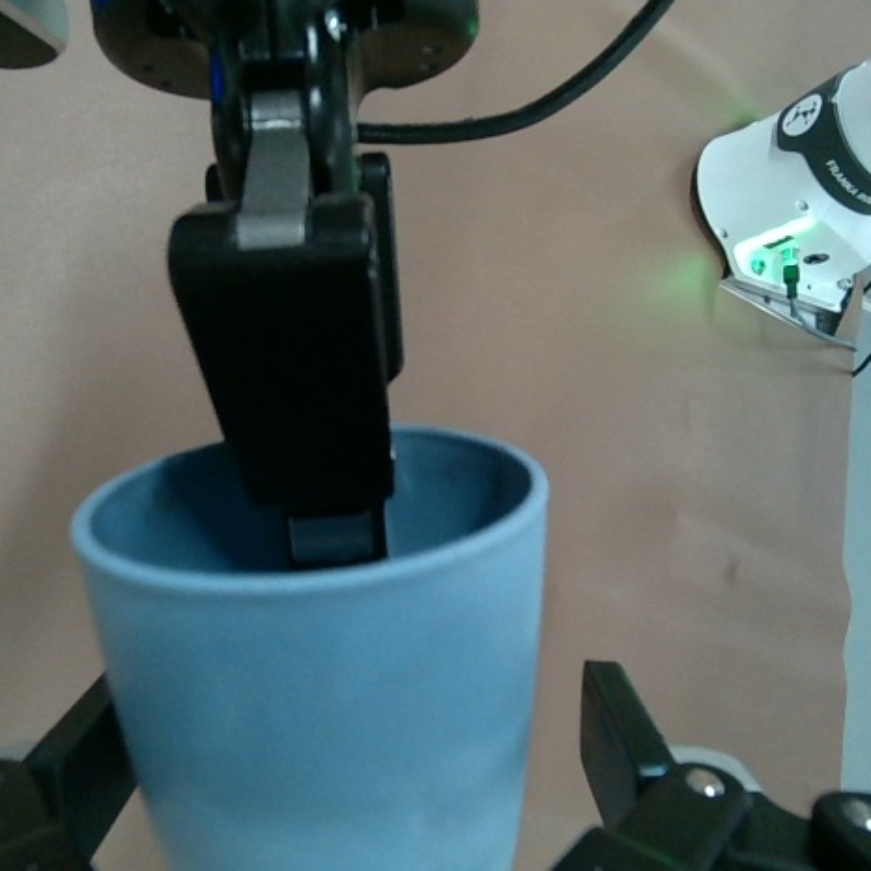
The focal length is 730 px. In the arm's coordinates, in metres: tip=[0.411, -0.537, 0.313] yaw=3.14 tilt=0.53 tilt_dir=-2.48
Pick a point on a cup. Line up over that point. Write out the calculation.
Cup: at (329, 720)
Where the gripper would land: (367, 704)
Gap right in the picture ~ -0.026 m
Gap up in the picture ~ 0.005 m (as if seen from straight overhead; perspective puts the point's pixel below the landing spot)
Picture right, in the arm's axes = (cos(yaw), sin(yaw)) = (cos(3.14), sin(3.14)) = (-1.000, 0.002)
Picture up, in the arm's axes = (-sin(yaw), cos(yaw)) = (-0.002, -1.000)
Move = gap right * picture right + gap up * picture up = -0.026 * (-1.000, 0.002) + 0.005 * (-0.002, -1.000) = (0.026, -0.005) m
Target = tip + move = (0.411, -0.537) + (0.026, -0.005) = (0.437, -0.542) m
Distance to move = sqrt(0.026**2 + (-0.005)**2) = 0.026 m
Lined up before the move (within 0.02 m)? 0.026 >= 0.02, so no
